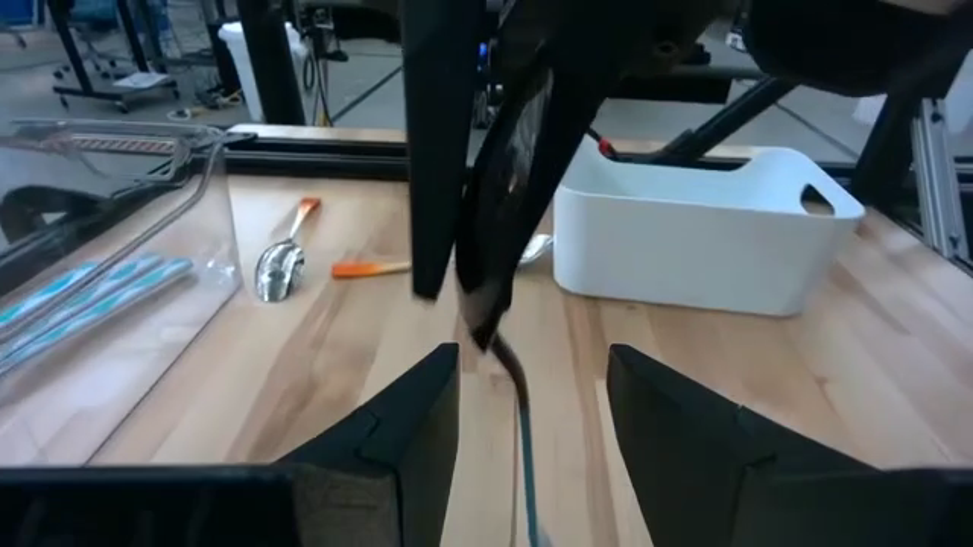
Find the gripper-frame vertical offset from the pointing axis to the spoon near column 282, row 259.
Go 5.7 centimetres down.
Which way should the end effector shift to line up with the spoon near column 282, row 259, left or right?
Hmm, left.
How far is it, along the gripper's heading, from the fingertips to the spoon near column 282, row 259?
Around 25.4 centimetres forward.
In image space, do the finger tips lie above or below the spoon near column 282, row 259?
The finger tips appear below the spoon near column 282, row 259 in the picture.
